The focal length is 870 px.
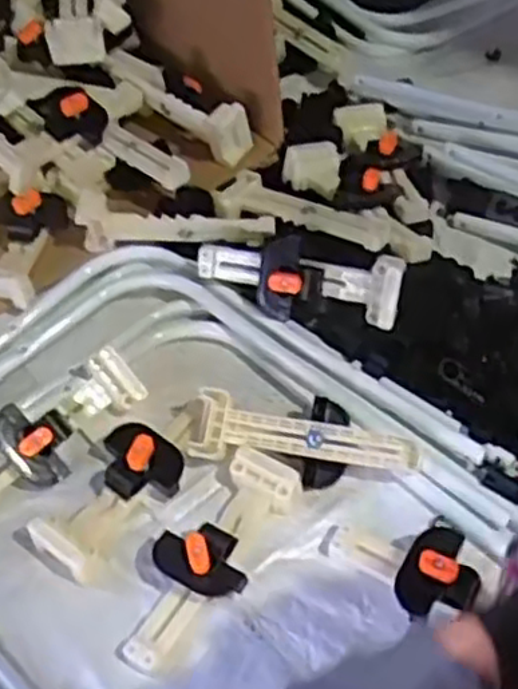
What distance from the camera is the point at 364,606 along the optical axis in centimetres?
68.2

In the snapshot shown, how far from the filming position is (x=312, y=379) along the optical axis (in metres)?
0.81

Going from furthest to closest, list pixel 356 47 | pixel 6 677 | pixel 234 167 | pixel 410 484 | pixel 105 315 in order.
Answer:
pixel 356 47 → pixel 234 167 → pixel 105 315 → pixel 410 484 → pixel 6 677

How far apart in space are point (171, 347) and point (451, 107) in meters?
0.42

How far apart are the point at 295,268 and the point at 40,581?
1.190 ft

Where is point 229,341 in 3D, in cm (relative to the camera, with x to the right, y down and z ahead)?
(-2.9, -0.2, 86.2)

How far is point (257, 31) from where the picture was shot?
35.40 inches

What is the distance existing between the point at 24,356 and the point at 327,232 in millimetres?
322

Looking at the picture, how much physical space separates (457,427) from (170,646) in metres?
0.31

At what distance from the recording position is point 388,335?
0.82 metres

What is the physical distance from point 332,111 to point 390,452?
497 mm

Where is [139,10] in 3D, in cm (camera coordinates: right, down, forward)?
(-14.6, -41.0, 109.1)

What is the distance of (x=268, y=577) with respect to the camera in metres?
0.71

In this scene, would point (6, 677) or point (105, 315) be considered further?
point (105, 315)

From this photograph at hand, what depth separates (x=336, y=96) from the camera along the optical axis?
106.5 centimetres

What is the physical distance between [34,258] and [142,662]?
480mm

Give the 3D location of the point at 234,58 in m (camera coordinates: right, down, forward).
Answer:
(-0.026, -0.310, 0.957)

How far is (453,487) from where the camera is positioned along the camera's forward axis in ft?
2.41

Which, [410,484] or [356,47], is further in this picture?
[356,47]

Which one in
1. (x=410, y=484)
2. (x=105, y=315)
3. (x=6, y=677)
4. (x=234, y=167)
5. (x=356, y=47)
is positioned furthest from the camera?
(x=356, y=47)

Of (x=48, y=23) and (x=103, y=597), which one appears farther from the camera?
(x=48, y=23)

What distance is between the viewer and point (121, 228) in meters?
0.91

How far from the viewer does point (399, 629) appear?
662 millimetres
